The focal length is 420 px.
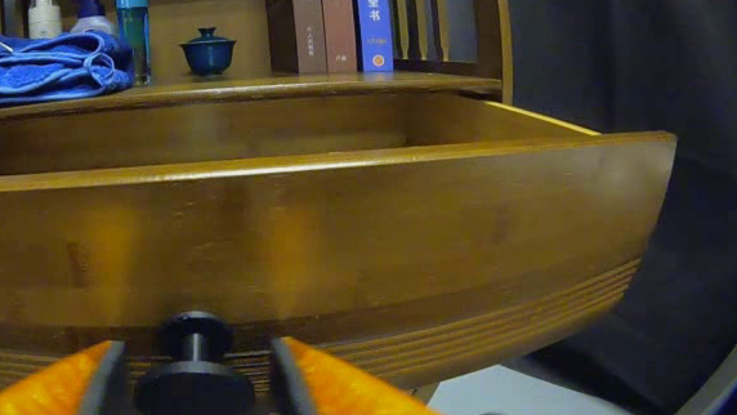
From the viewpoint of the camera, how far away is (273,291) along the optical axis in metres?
0.140

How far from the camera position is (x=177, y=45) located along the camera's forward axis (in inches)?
20.64

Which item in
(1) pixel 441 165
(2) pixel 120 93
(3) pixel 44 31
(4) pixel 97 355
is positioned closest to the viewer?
(4) pixel 97 355

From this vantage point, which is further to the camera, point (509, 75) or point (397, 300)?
point (509, 75)

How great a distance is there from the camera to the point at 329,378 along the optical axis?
11.8cm

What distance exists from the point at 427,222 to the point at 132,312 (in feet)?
0.358

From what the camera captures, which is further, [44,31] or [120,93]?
[44,31]

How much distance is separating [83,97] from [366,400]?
298 millimetres

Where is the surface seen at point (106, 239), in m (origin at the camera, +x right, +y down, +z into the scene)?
(-0.079, 0.013, 0.111)

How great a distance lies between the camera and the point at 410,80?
33.0 centimetres

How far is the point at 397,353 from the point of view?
17.2 centimetres

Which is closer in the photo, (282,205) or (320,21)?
(282,205)

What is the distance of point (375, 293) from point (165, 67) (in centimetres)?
54.7

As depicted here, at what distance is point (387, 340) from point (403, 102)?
0.974 feet

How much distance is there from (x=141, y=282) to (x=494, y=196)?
0.434 ft

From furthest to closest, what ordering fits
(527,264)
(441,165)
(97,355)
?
(527,264), (441,165), (97,355)

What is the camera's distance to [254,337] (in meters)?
0.144

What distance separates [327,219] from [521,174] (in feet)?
0.268

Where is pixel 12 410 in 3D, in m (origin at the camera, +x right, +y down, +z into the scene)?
(-0.080, 0.064, 0.066)

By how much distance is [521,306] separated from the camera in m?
0.192

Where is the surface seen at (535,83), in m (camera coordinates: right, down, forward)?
(0.408, -0.297, 0.879)

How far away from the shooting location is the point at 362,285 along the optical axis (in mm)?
152

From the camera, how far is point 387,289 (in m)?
0.157
